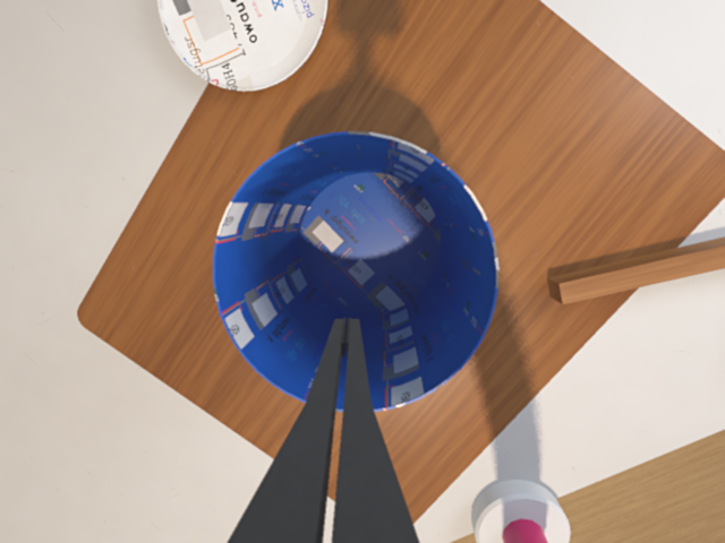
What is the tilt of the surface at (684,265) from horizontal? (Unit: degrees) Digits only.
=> 0
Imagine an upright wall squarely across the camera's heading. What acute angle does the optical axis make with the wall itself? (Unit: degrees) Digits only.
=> 11
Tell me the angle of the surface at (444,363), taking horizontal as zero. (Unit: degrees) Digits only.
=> 90
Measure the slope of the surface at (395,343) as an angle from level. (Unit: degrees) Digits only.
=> 89
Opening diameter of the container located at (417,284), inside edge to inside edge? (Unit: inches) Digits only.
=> 5
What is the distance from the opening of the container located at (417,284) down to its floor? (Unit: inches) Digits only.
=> 6
